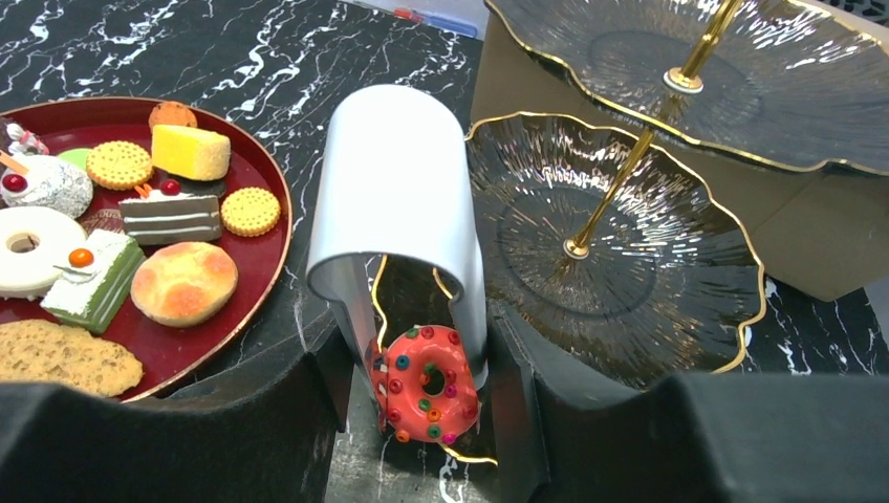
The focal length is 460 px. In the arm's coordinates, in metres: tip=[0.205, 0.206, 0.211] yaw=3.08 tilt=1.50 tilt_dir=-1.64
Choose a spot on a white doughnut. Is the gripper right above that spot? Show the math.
White doughnut: at (28, 275)
Where the gripper would land: (421, 309)
Error right in the picture ≈ -0.249 m
Error up in the picture ≈ 0.094 m
Picture right, in the arm's axes = (cos(yaw), sin(yaw)) = (cos(3.08), sin(3.08)) = (-0.998, 0.062)
Picture up, in the arm's axes = (-sin(yaw), cos(yaw)) = (-0.062, -0.998)
Move = error right * picture right + error up * picture up = -0.249 * (-0.998, 0.062) + 0.094 * (-0.062, -0.998) = (0.243, -0.109) m
Target = tip + move = (0.205, 0.206) + (0.243, -0.109) = (0.448, 0.097) m
Distance to move = sqrt(0.243^2 + (-0.109)^2) = 0.266 m
Lined up (within 0.02 m)? 0.266 >= 0.02, so no
